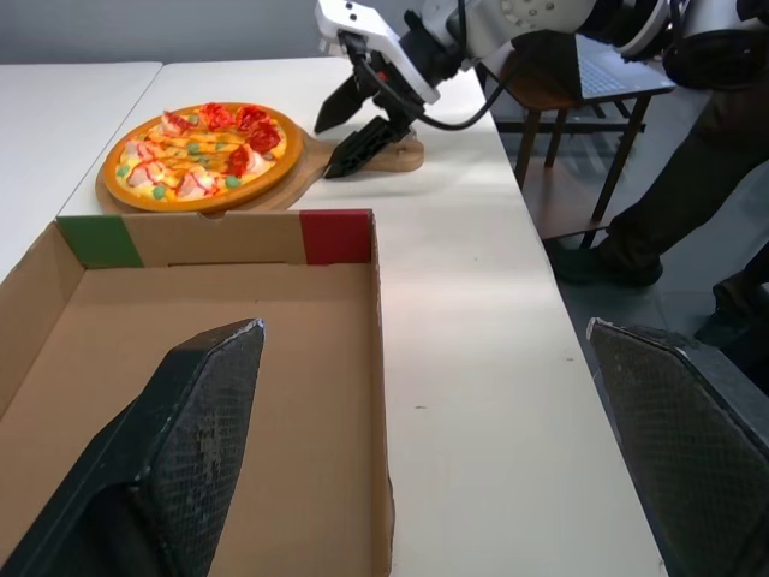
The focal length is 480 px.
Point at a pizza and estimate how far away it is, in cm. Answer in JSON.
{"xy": [198, 153], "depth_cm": 40.1}
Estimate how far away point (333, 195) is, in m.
0.397
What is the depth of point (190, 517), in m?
0.065
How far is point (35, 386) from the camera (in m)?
0.269
